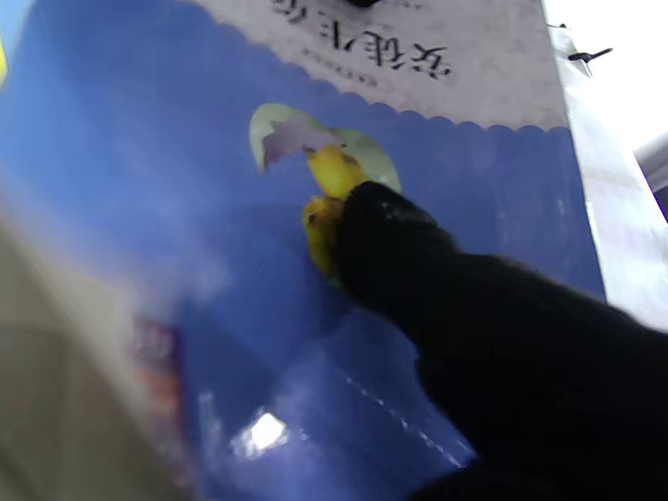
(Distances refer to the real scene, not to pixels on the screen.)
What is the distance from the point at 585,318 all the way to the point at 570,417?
0.57 inches

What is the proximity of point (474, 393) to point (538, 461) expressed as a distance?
0.01 meters

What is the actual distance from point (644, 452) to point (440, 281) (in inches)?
1.42

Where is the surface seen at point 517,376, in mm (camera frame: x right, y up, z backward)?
(28, -19, -64)

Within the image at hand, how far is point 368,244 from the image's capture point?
0.09 metres

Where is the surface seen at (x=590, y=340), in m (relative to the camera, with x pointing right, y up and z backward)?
(0.037, -0.013, -0.061)

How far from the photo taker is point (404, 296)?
0.08 meters

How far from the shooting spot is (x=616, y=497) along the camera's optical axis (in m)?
0.05

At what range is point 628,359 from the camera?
0.189ft

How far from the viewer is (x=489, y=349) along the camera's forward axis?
0.07 m

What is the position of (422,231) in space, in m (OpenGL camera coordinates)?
(0.018, 0.004, -0.086)

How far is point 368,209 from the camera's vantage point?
95 mm

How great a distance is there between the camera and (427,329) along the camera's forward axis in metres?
0.07

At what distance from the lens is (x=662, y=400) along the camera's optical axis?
2.12 inches

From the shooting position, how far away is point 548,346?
0.207ft
